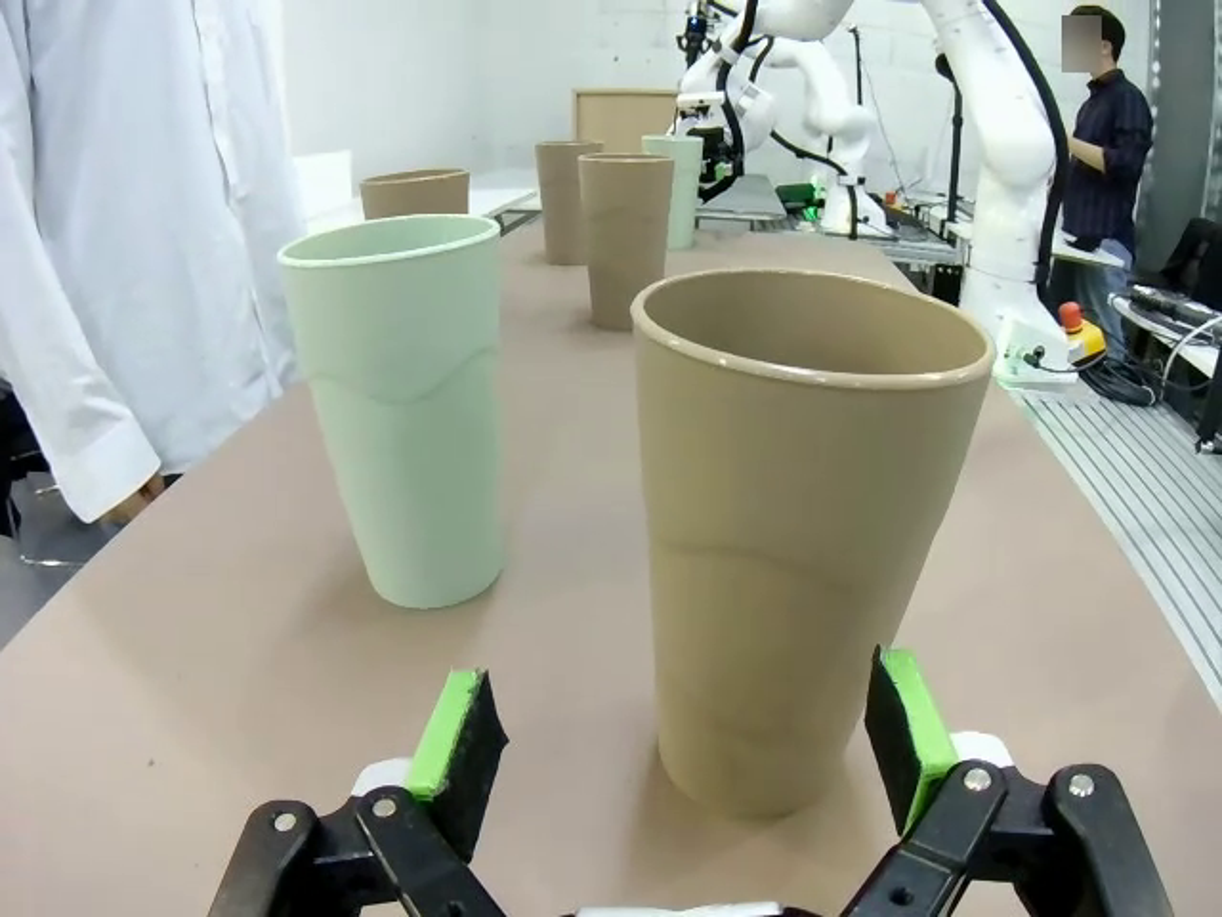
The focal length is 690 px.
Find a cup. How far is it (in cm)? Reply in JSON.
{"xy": [808, 402], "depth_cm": 12.4}
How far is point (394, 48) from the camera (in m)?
2.210
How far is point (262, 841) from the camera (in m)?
0.078
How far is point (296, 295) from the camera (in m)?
0.225
